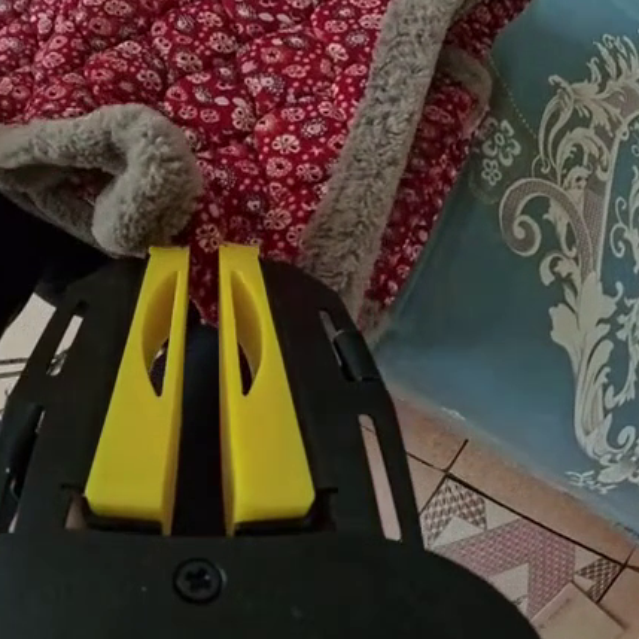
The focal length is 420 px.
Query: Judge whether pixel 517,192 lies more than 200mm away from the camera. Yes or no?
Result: yes
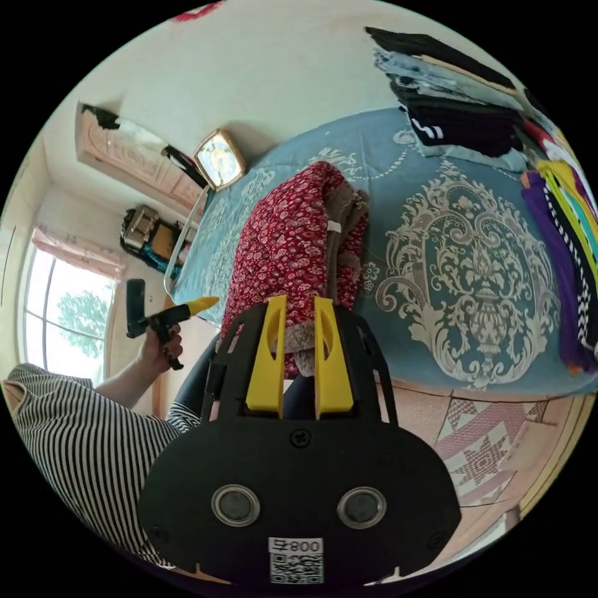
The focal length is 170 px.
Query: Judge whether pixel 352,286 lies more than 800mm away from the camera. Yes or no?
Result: no
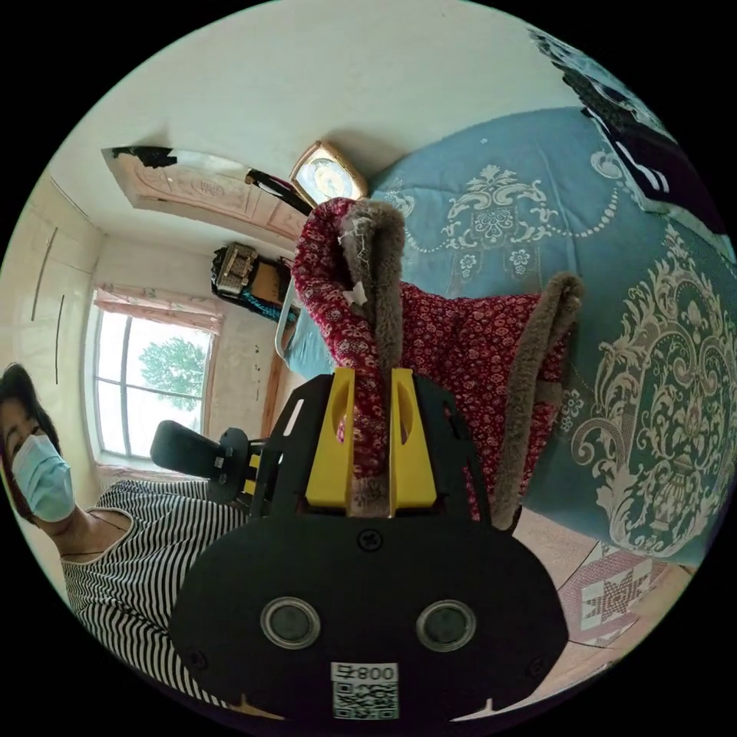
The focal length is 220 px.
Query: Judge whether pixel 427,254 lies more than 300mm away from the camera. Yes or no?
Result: yes
